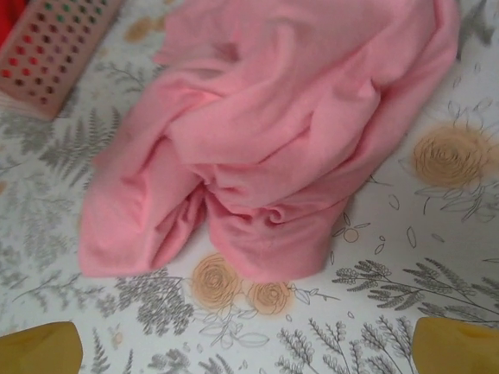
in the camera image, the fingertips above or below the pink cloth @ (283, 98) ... Below.
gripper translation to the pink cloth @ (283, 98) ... Right by 0.9 in, up by 1.8 in, forward by 5.2 in.
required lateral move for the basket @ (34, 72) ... Left.
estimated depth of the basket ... 14.3 in.
